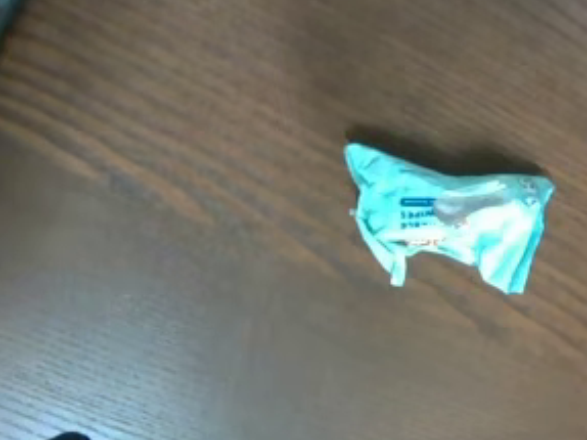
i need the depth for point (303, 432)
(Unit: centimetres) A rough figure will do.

37

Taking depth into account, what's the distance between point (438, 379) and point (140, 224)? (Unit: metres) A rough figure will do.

0.19

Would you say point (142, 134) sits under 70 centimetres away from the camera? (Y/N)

Y

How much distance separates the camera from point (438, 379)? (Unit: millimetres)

380

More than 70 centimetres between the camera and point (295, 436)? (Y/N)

N

